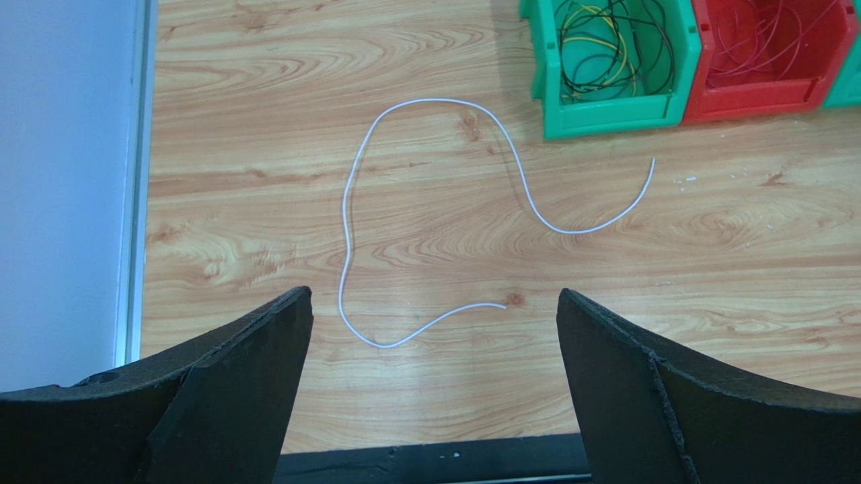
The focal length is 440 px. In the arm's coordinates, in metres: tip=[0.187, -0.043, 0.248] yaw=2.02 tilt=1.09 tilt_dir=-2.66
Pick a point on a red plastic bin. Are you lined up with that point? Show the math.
Red plastic bin: at (734, 88)
Spot straight below the gripper: (453, 327)
Gap right in the image ≈ 0.241 m
Gap up in the image ≈ 0.198 m
Image right, in the arm's axes = (cos(yaw), sin(yaw)) = (cos(2.02), sin(2.02)) = (-0.434, 0.901)
Image up, in the arm's axes = (-sin(yaw), cos(yaw)) = (-0.901, -0.434)
Move = gap right × image right + gap up × image up = 0.241 × (-0.434, 0.901) + 0.198 × (-0.901, -0.434) = (-0.283, 0.131) m
Goal = tip + move = (0.187, -0.043) + (-0.283, 0.131) = (-0.096, 0.088) m
Distance to move = √((-0.283)² + 0.131²) = 0.312 m
Lined up (within 0.02 m)? 0.312 ≥ 0.02, so no
